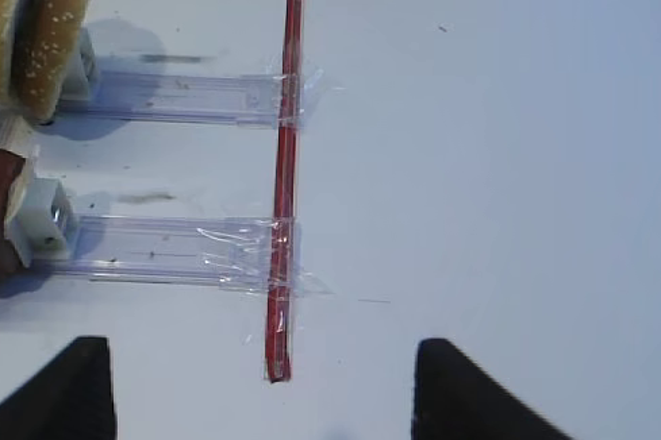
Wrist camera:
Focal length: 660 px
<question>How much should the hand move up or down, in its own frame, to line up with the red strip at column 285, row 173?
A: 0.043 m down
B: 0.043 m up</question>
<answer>A</answer>
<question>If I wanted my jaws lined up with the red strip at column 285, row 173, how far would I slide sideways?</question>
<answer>0.014 m right</answer>
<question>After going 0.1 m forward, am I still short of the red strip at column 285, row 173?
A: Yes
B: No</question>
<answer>A</answer>
